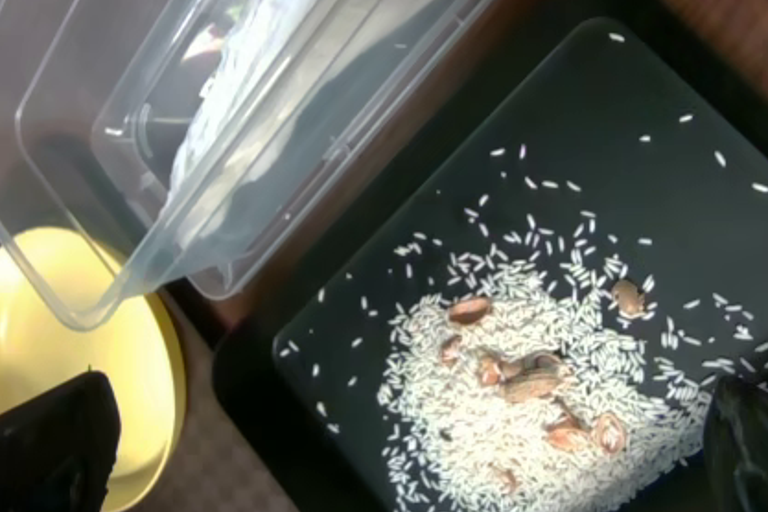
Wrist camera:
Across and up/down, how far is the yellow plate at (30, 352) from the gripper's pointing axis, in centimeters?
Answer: The gripper should go 26.0 centimeters to the left and 19.0 centimeters down.
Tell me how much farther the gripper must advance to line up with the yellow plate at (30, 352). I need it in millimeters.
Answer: Close to 258 millimeters.
